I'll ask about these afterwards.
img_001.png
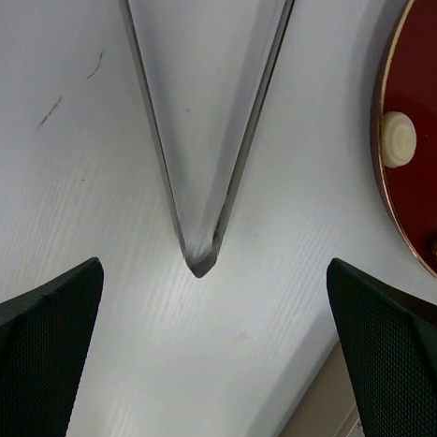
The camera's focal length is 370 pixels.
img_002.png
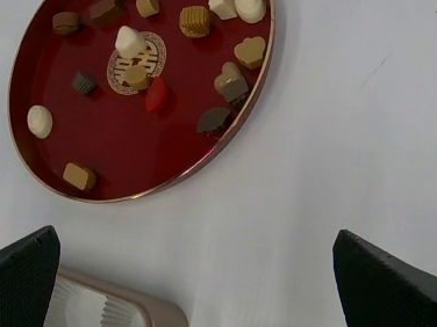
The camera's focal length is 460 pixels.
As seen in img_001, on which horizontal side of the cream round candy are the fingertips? Left
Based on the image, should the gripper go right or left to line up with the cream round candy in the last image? Left
